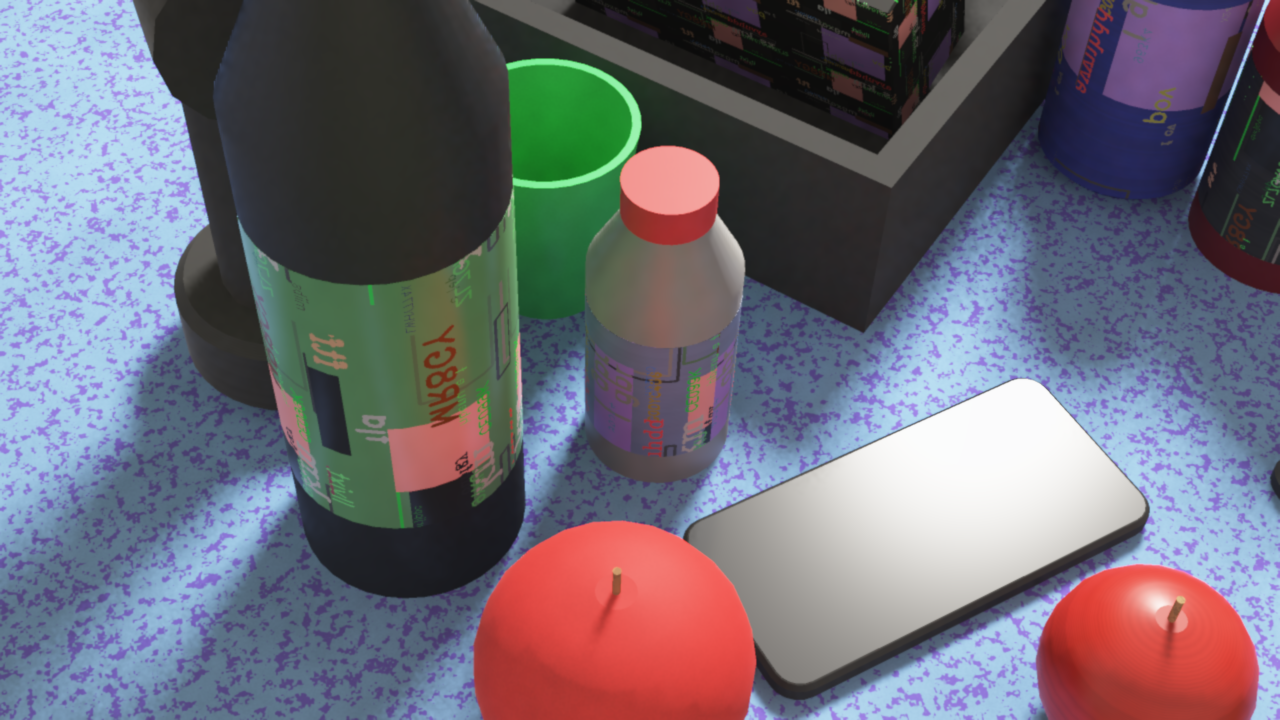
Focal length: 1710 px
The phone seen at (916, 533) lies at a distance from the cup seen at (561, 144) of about one hundred ninety-seven millimetres.
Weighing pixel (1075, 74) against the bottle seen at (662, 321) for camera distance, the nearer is the bottle seen at (662, 321).
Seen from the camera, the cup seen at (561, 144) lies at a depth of six hundred forty millimetres.
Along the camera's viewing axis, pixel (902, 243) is six hundred thirty-one millimetres out.
